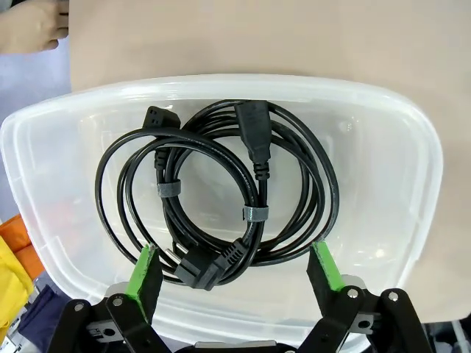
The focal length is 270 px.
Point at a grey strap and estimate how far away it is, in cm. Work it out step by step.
Position in the image: (252, 213)
Opposite edges: (243, 214), (268, 214)
Span in pixels = 268 - 243 = 25 px
Physical span ≈ 1.9 cm
Distance from the camera = focal length * physical span / span in pixels = 270 * 1.9 / 25 = 20.5 cm
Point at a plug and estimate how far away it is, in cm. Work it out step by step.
Position in the image: (252, 113)
Opposite edges: (243, 142), (271, 137)
Span in pixels = sqrt((271 - 243)^2 + (142 - 137)^2) = 28 px
Physical span ≈ 2.0 cm
Distance from the camera = focal length * physical span / span in pixels = 270 * 2.0 / 28 = 19.3 cm
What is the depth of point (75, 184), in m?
0.267
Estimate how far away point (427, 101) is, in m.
0.188
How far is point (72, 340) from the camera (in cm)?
6.8
